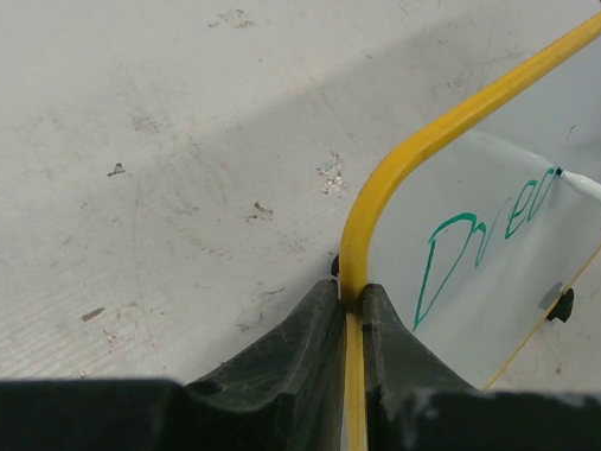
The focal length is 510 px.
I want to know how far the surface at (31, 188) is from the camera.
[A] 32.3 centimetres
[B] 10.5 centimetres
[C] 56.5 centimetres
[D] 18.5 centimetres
A
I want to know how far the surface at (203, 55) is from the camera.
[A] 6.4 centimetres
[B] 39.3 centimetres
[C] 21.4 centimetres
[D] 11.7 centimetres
B
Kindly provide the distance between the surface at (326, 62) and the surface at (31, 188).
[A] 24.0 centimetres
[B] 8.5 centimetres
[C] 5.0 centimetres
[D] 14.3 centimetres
A
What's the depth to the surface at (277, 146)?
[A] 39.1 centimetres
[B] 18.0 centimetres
A
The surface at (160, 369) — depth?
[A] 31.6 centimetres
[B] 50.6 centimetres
A
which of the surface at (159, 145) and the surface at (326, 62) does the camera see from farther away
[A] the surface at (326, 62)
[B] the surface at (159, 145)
A
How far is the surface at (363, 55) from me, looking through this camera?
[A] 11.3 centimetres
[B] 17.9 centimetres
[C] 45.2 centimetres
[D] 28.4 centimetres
C
